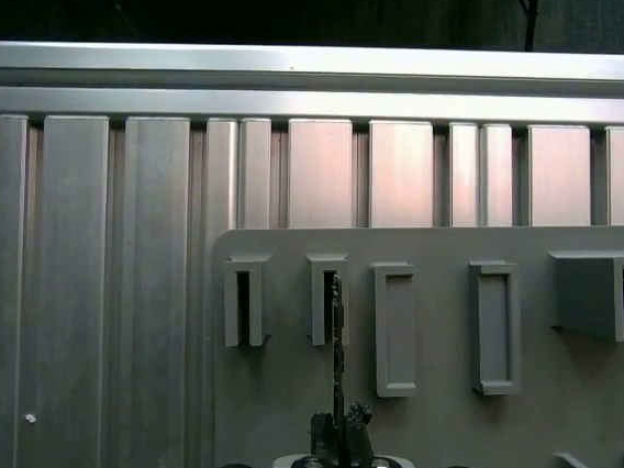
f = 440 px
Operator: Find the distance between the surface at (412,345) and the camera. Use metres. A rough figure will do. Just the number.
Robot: 0.19
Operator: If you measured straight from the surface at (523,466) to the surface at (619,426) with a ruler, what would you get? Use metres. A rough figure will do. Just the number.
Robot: 0.05
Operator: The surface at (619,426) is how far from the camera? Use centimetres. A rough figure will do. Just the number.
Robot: 20
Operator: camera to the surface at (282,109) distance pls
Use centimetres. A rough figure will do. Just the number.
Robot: 21
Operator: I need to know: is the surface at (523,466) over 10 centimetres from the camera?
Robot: yep
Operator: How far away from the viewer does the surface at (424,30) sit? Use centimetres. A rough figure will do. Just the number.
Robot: 106
